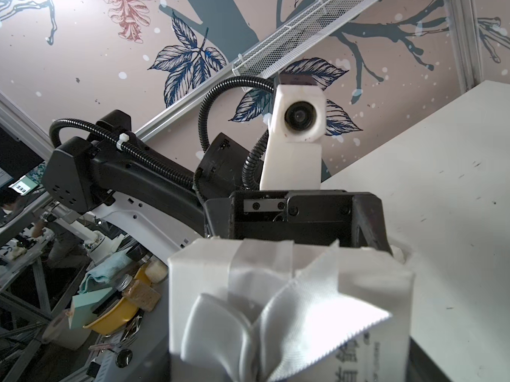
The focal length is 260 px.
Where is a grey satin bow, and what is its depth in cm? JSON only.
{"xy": [309, 319], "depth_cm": 7.5}
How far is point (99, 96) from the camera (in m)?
0.61
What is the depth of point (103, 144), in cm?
30.3
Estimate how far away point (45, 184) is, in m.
0.32
